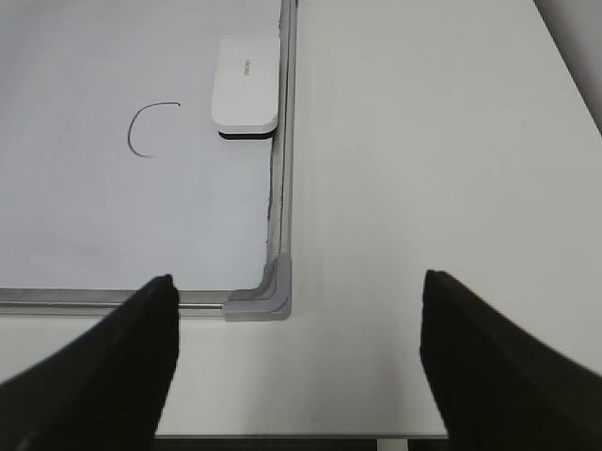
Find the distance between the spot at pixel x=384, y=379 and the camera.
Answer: 31.2 centimetres
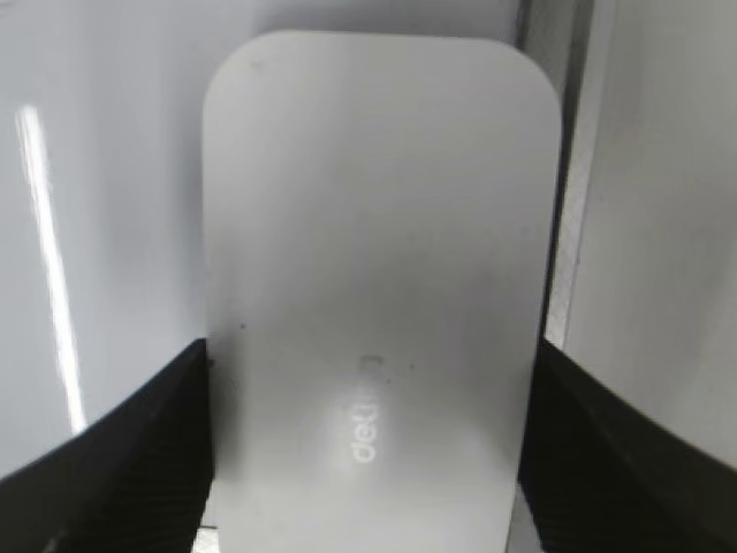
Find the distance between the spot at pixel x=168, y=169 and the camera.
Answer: 13.1 centimetres
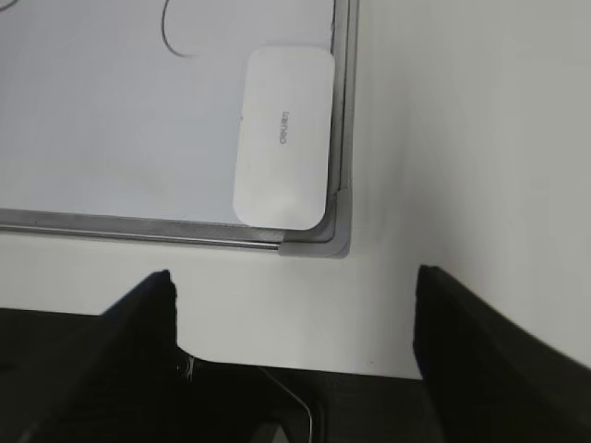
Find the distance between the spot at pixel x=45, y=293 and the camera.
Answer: 32.9 centimetres
